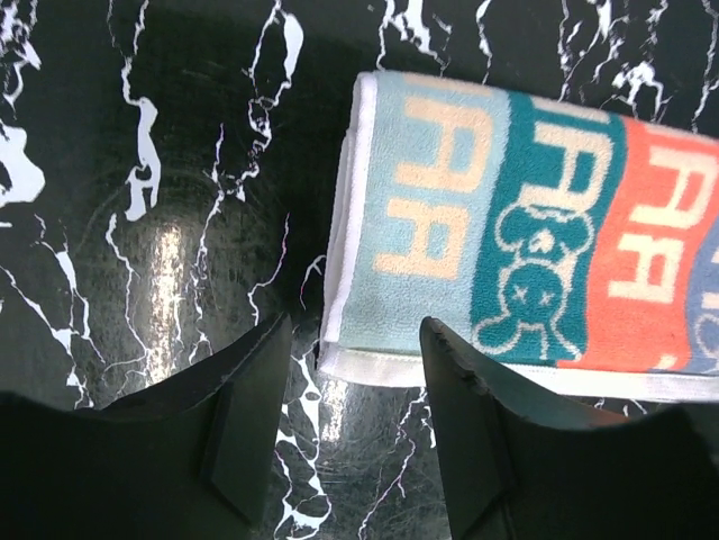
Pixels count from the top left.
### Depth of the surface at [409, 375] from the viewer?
20.8 centimeters.

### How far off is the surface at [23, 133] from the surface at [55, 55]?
3.4 centimeters.

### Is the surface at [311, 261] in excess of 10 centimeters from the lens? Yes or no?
Yes.

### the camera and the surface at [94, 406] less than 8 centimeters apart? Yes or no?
No.

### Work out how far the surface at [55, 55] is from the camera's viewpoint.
17.7 centimeters.

